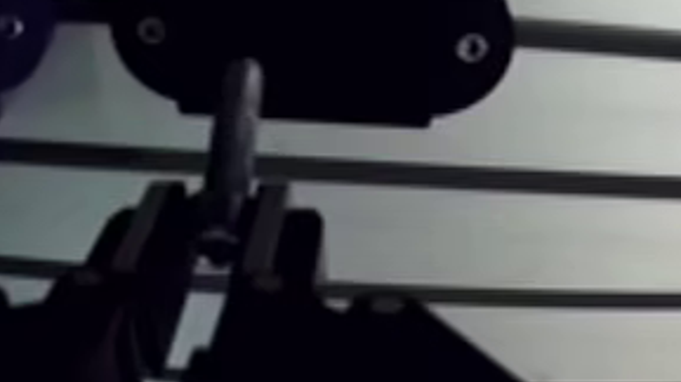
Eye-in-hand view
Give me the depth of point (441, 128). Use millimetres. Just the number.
257
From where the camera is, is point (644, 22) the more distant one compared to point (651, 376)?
No.
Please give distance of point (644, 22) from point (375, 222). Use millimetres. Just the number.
102
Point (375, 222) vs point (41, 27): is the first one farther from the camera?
Yes.
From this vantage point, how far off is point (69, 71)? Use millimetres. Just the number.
249
